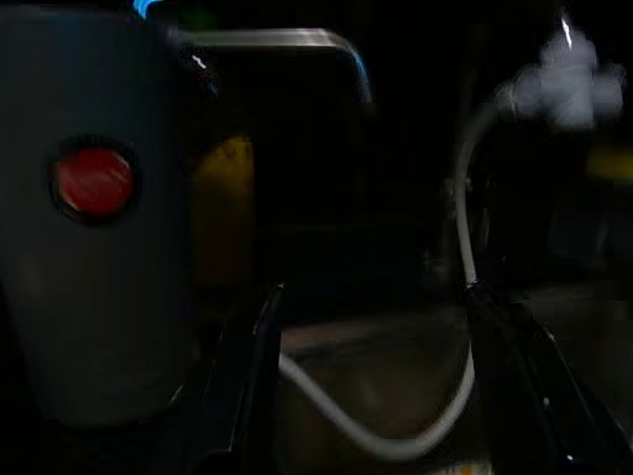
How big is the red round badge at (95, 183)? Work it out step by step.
Real span ≈ 3.8 cm
Opposite edges: (95, 147), (95, 218)
Apparent span = 218 - 147 = 71 px
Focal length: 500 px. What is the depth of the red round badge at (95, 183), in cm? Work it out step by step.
Distance from the camera = focal length · real span / apparent span = 500 · 3.8 / 71 = 26.8 cm
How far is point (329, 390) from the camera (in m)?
0.470
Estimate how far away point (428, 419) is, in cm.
53.5
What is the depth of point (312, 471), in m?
0.469
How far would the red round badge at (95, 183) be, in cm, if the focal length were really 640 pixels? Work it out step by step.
Distance from the camera = focal length · real span / apparent span = 640 · 3.8 / 71 = 34.3 cm
